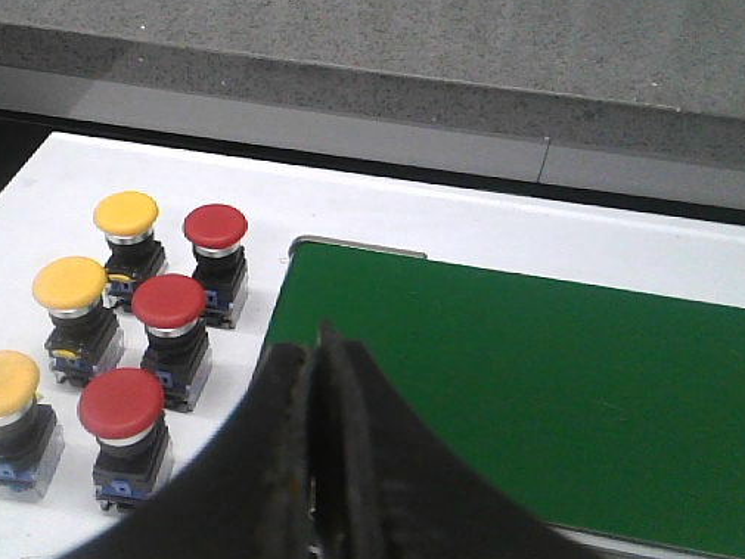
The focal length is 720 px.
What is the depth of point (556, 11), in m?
0.62
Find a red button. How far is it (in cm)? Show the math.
Location: (121, 403)
Opposite edges: (78, 403), (163, 403)
Size in the image = 163 − 78 = 85 px
Physical size ≈ 3.8 cm
Distance = focal length × physical size / size in the image = 720 × 3.8 / 85 = 32.2 cm
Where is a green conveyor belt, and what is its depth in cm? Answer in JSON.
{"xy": [623, 410], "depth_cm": 34.5}
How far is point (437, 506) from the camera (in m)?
0.07
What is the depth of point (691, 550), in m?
0.29
